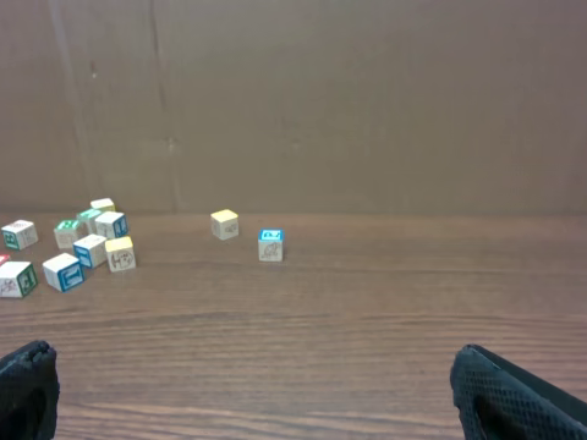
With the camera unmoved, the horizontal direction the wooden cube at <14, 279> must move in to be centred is right.
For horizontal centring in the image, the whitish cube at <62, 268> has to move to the right.
